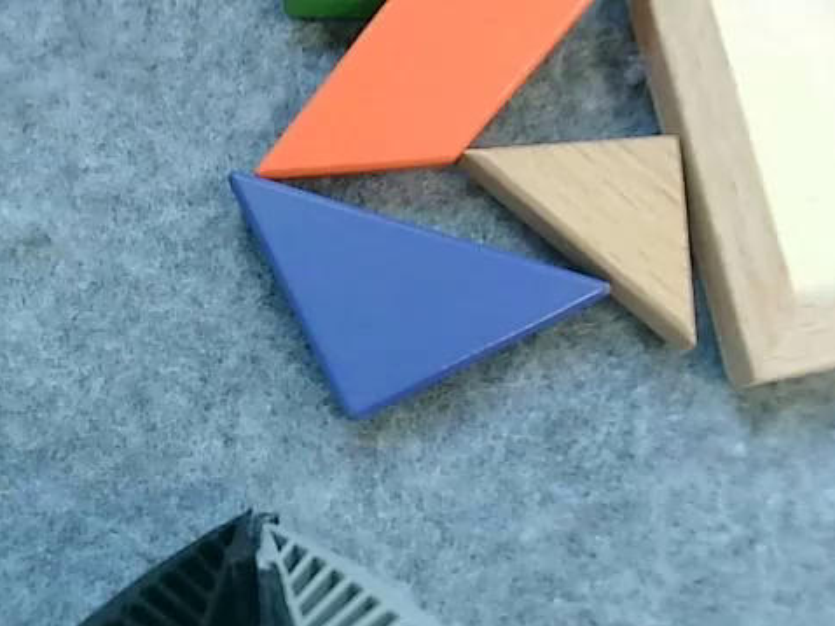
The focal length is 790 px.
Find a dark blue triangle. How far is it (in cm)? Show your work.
Pixel: (399, 298)
Endpoints: (365, 415), (421, 227)
Span in pixels = sqrt((421 - 365)^2 + (415 - 227)^2) = 196 px
Real span ≈ 3.1 cm
Depth = focal length * real span / span in pixels = 790 * 3.1 / 196 = 12.5 cm
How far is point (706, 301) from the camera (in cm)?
12.9
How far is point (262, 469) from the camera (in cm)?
13.6
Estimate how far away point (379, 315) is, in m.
0.13
